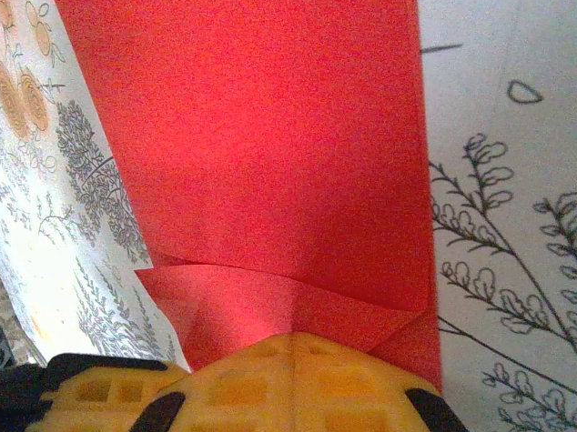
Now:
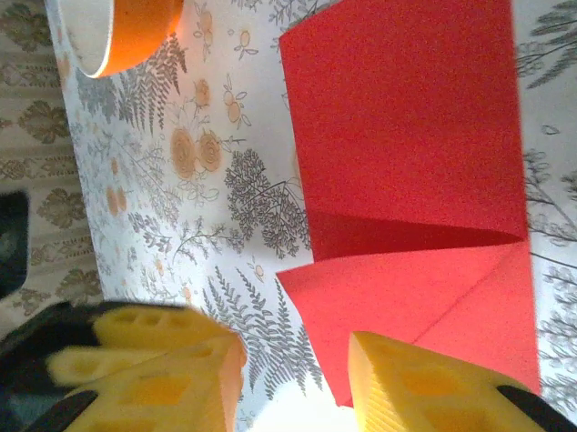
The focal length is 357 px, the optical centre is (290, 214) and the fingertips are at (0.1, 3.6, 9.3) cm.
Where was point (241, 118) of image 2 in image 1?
[52, 50]
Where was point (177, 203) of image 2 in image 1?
[24, 170]
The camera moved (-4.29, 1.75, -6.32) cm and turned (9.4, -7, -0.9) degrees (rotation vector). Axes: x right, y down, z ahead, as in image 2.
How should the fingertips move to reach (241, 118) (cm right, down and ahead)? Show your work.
In image 1: (52, 50)
Lens distortion: small
Without the rotation = (52, 50) rotated by (-9.4, 7, 0.9) degrees = (123, 122)
Parallax in x = 123 − 241 = -118 px
Pixels from centre = 123 − 290 = -167 px
Depth = (focal length × move right − pixels from centre × move ahead) / parallax = (357 × (-4.29) − (-167) × (-6.32)) / (-118) = (-1531.53 − 1055.44) / (-118) = -2586.97 / (-118) = 21.9 cm
Right of the camera = (x − centre x) × depth / focal length = (241 − 290) × 21.9 / 357 = -3.0 cm
Down from the camera = (y − centre y) × depth / focal length = (118 − 214) × 21.9 / 357 = -5.9 cm
From the fingertips = (right, down, depth) − fingertips = (-3.0, -5.9, 21.9) − (0.1, 3.6, 9.3) = (-3.1, -9.5, 12.6) cm
Is that point where the fingertips would close? no
